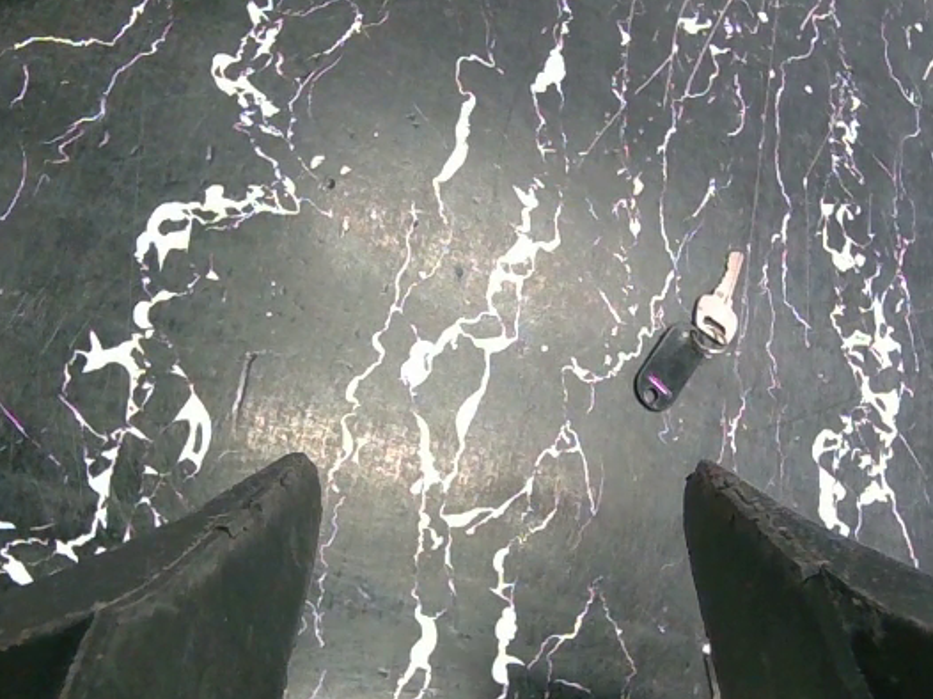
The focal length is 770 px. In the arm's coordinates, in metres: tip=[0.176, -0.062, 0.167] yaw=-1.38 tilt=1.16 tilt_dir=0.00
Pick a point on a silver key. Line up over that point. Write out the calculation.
Silver key: at (715, 320)
Spot straight below the gripper: (336, 524)
Error right in the image ≈ 0.178 m
Error up in the image ≈ 0.102 m
Image right, in the arm's axes = (cos(yaw), sin(yaw)) = (cos(-1.38), sin(-1.38)) = (0.190, -0.982)
Image up, in the arm's axes = (-sin(yaw), cos(yaw)) = (0.982, 0.190)
Move = error right × image right + error up × image up = 0.178 × (0.190, -0.982) + 0.102 × (0.982, 0.190) = (0.134, -0.155) m
Goal = tip + move = (0.176, -0.062) + (0.134, -0.155) = (0.310, -0.217) m
Distance to move = √(0.134² + (-0.155)²) = 0.205 m
Lined up before the move (within 0.02 m)? 0.205 ≥ 0.02, so no
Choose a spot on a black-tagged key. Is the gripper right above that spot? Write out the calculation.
Black-tagged key: at (673, 359)
Spot straight below the gripper: (336, 524)
Error right in the image ≈ 0.152 m
Error up in the image ≈ 0.080 m
Image right, in the arm's axes = (cos(yaw), sin(yaw)) = (cos(-1.38), sin(-1.38)) = (0.190, -0.982)
Image up, in the arm's axes = (-sin(yaw), cos(yaw)) = (0.982, 0.190)
Move = error right × image right + error up × image up = 0.152 × (0.190, -0.982) + 0.080 × (0.982, 0.190) = (0.107, -0.134) m
Goal = tip + move = (0.176, -0.062) + (0.107, -0.134) = (0.283, -0.196) m
Distance to move = √(0.107² + (-0.134)²) = 0.171 m
Lined up (within 0.02 m)? 0.171 ≥ 0.02, so no
